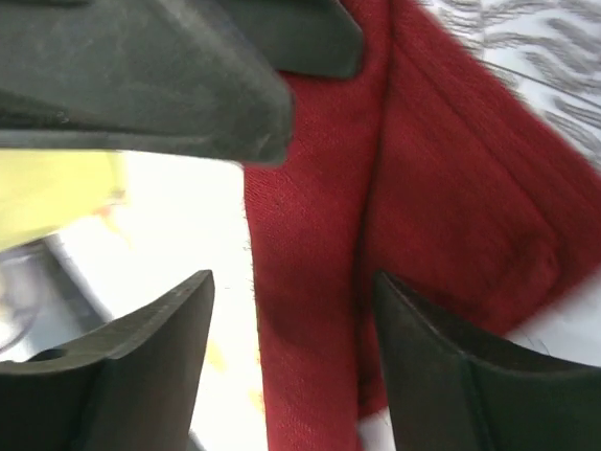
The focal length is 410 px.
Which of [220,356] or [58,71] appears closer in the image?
[58,71]

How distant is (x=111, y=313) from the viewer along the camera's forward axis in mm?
395

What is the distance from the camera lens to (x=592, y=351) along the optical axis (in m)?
0.110

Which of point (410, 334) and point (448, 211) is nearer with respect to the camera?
point (410, 334)

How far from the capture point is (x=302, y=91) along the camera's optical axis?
0.403ft

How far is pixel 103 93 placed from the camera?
0.066m

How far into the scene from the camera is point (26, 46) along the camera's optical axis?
64 mm

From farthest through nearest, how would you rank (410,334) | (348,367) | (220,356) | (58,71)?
(220,356) > (348,367) > (410,334) > (58,71)

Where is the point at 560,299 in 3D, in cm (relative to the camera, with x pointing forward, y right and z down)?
(11.2, 7.1, 2.0)

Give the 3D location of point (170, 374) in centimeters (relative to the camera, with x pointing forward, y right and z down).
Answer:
(9.7, -3.1, 3.5)

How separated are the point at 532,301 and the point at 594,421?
0.254ft

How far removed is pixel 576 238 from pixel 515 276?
0.059 ft

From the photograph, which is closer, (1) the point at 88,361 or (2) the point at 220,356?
(1) the point at 88,361

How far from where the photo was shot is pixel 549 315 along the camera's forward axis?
0.115 metres

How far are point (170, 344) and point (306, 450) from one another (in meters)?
0.091

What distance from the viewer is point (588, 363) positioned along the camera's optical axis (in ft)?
0.368

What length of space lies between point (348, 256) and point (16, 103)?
0.328 ft

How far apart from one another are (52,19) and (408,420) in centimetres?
10.9

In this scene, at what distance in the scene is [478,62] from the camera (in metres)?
0.108

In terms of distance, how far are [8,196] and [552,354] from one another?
0.827 feet

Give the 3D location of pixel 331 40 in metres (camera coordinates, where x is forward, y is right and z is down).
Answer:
(0.112, 0.009, -0.050)

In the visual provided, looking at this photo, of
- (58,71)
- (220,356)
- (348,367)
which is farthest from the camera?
(220,356)

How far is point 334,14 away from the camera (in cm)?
10.8
